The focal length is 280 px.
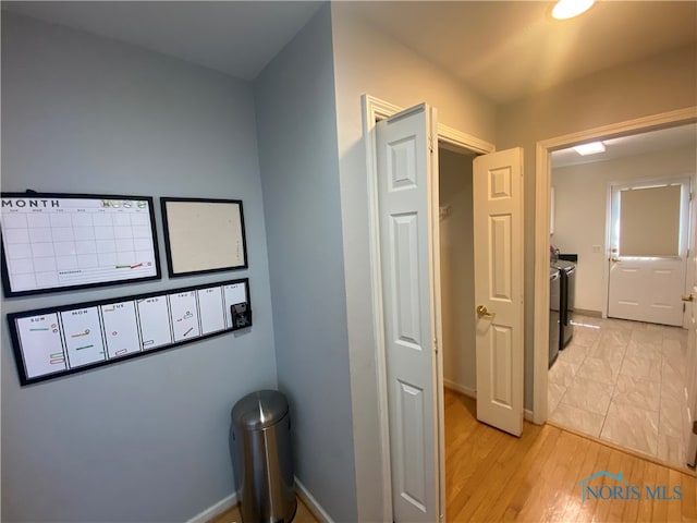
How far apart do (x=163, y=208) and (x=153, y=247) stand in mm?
201

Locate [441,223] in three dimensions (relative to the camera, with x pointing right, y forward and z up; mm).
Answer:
(884, 2693, 357)

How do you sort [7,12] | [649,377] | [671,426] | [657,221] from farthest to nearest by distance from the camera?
[657,221] → [649,377] → [671,426] → [7,12]

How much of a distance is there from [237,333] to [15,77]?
4.69ft

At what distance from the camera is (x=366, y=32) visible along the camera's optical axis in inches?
50.6

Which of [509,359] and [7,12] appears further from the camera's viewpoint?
[509,359]

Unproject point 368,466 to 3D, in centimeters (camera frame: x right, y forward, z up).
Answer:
(10, 138, -100)

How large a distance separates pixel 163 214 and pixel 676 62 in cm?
288

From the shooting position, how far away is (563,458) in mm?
1903

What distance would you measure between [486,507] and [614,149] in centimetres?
446

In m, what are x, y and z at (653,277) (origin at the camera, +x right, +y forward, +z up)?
(4.42, 4.11, -0.23)

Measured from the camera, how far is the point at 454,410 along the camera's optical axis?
2.49m

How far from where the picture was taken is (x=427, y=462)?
4.33 feet

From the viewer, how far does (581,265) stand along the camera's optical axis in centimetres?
465

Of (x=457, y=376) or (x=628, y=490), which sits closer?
(x=628, y=490)

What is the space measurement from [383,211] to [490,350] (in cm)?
155

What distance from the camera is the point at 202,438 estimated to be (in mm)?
1580

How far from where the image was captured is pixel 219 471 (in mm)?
1654

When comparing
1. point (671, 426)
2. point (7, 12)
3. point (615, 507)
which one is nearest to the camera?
point (7, 12)

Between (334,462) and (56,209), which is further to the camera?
(334,462)

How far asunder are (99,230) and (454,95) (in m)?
2.06

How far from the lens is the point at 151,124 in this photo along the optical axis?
1381 mm

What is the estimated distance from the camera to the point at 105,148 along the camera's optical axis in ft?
4.18
